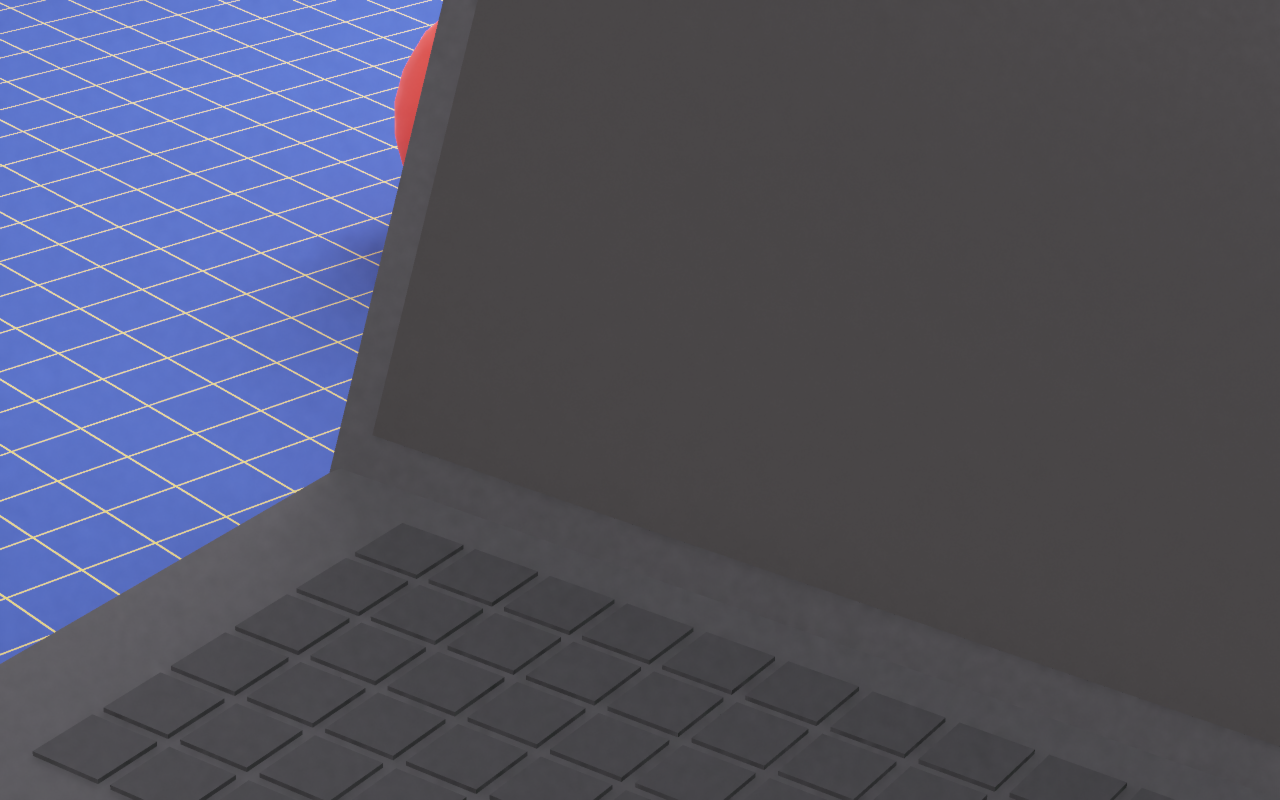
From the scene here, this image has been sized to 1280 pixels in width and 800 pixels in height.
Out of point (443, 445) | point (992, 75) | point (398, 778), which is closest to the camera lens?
point (398, 778)

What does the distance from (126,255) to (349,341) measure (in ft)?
0.26

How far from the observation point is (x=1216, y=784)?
1.883 ft

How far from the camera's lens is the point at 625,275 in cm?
64.2

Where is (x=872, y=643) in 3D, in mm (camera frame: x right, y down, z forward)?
(46, 48, 612)

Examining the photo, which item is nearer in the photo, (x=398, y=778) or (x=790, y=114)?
(x=398, y=778)

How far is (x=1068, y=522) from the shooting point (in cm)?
59.2

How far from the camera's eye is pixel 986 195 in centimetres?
60.2

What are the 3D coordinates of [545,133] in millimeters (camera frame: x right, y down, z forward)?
(-20, -56, 653)

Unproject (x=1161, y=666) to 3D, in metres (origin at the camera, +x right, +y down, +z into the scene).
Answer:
(0.098, 0.050, 0.582)

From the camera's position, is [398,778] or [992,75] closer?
[398,778]

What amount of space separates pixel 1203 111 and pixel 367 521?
0.20 m

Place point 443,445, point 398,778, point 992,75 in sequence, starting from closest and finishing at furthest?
point 398,778 < point 992,75 < point 443,445

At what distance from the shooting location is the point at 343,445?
67.7 centimetres

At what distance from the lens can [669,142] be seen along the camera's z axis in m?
0.64

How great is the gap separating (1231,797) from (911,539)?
0.267 ft

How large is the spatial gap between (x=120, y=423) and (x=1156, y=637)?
0.26 m

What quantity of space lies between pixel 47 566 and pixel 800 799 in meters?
0.19

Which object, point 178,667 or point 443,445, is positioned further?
point 443,445

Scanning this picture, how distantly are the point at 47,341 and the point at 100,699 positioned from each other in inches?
7.48

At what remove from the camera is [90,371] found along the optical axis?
0.74 metres

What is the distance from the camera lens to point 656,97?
2.098ft

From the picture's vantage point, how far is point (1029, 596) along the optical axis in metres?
0.59
